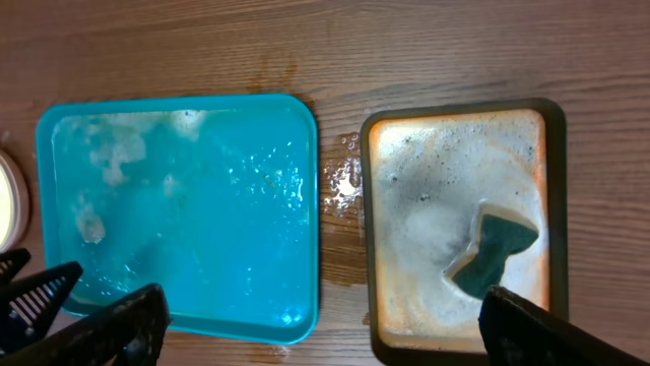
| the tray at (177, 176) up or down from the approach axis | Down. |
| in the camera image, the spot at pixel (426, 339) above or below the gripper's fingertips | Below. |
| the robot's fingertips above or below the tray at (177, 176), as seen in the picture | Below. |
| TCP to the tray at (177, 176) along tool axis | 322mm. |
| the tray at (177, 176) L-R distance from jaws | 192mm left. |
